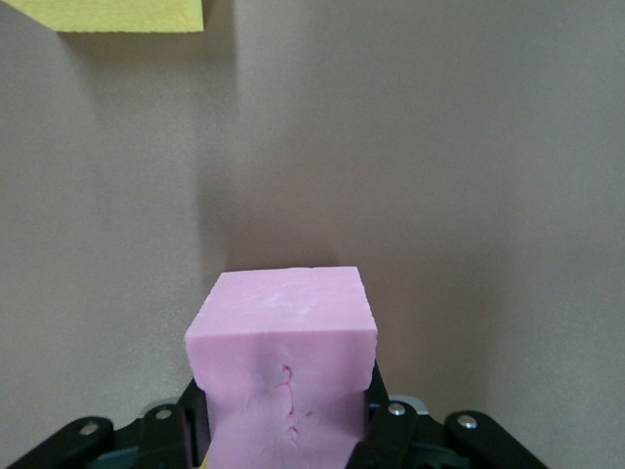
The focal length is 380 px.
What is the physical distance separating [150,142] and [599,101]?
0.680 feet

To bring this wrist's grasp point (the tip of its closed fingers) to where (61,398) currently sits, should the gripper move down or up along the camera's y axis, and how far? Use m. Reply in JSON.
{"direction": "down", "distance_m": 0.019}

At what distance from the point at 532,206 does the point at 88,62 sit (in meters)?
0.213

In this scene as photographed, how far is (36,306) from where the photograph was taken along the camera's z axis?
6.76 inches

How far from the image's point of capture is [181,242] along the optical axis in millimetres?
174

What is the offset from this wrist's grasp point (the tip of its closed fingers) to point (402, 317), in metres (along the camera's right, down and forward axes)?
(0.055, -0.019, 0.027)

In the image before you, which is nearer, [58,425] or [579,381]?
[58,425]

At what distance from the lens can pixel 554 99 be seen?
0.175 metres

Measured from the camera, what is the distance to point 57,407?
0.182 metres

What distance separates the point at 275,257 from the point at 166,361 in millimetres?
74

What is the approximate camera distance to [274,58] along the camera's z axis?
0.533 ft

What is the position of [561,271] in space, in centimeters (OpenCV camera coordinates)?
(12.7, 1.8, 19.4)

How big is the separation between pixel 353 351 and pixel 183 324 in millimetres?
100

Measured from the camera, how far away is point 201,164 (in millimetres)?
169

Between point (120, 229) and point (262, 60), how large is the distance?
9.8 cm

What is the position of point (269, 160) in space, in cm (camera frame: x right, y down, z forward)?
(-2.1, -3.4, 17.1)

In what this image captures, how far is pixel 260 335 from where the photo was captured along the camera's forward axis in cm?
11.4

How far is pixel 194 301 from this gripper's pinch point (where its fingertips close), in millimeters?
57

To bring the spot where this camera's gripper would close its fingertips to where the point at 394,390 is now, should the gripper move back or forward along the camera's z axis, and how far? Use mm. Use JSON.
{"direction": "forward", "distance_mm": 33}

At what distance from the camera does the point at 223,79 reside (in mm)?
163

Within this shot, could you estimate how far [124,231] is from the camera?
171 mm

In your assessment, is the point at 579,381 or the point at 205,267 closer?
the point at 205,267

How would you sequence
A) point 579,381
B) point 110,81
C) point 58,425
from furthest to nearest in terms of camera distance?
point 579,381 → point 58,425 → point 110,81

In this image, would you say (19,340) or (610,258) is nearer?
(19,340)

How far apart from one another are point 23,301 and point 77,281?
26 millimetres

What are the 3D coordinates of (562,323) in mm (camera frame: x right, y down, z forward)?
(133, 47, 201)

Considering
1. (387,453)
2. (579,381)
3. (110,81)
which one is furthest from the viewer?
(579,381)
